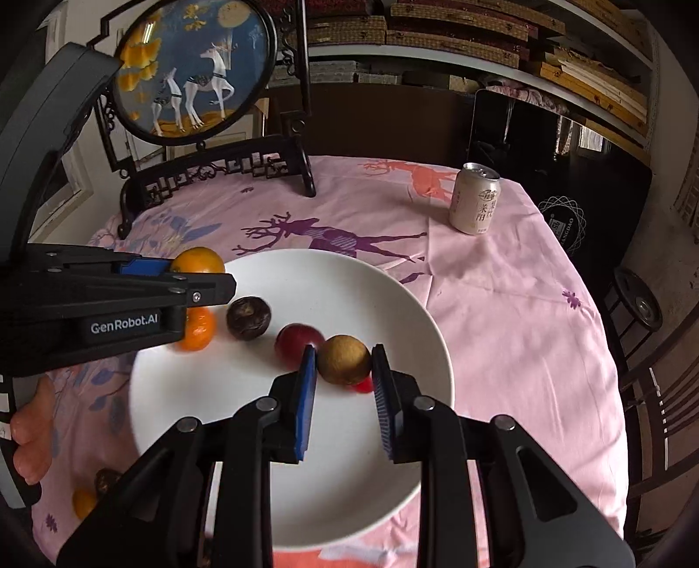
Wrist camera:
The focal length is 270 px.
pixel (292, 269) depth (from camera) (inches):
10.3
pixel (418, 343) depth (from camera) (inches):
7.9
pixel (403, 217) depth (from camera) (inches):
14.5
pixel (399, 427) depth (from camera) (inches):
2.8
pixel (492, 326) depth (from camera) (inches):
9.2
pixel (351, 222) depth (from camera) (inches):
14.1
